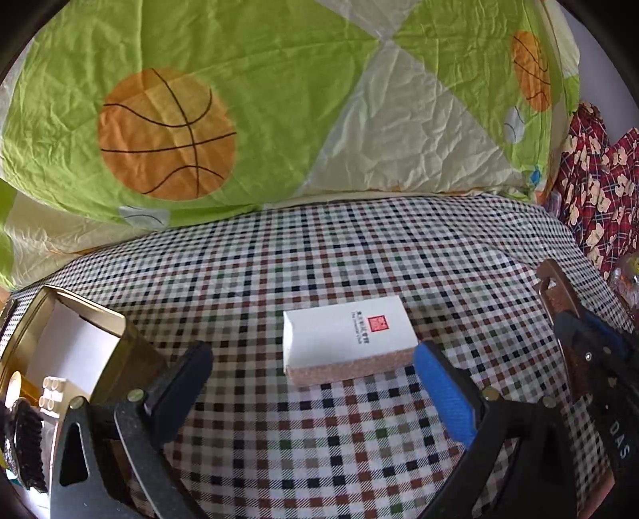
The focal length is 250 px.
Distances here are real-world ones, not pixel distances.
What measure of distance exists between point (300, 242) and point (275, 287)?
63mm

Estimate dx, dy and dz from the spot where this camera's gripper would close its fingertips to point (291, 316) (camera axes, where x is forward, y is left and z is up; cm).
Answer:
(1.6, 1.2, 0.8)

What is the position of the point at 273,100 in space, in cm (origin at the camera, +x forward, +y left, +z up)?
(19.0, 3.7, 16.6)

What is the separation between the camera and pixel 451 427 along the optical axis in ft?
0.212

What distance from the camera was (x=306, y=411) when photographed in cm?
12.9

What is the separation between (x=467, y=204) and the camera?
0.962ft

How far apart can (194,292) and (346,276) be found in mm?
138

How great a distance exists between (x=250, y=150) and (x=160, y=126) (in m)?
0.100

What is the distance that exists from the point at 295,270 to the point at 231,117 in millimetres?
162

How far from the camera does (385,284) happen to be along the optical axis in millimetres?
200

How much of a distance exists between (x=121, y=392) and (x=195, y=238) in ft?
0.670

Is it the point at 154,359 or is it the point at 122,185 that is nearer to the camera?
the point at 154,359

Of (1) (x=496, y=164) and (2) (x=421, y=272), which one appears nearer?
(2) (x=421, y=272)

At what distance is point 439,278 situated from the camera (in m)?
0.200

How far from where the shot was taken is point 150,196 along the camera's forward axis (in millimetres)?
221

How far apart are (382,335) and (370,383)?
3.4 cm

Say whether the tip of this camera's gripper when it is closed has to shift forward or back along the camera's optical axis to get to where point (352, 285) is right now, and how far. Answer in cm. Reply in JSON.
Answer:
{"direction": "forward", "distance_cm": 7.1}

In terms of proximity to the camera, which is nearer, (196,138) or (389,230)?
(196,138)

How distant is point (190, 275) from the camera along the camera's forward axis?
221mm

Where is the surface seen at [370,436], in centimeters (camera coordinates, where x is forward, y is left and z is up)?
(11.3, -3.3, -9.3)

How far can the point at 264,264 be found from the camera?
226 millimetres

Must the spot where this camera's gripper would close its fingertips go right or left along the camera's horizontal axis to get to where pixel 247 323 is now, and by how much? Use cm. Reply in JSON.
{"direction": "left", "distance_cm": 4.9}

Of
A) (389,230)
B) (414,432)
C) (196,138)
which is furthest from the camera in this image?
(389,230)

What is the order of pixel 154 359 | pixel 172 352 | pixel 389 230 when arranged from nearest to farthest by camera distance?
pixel 154 359, pixel 172 352, pixel 389 230

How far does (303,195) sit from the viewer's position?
0.277 meters

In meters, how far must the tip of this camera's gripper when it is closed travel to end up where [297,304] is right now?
0.061

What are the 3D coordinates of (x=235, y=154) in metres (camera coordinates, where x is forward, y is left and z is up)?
(0.218, 0.078, 0.120)
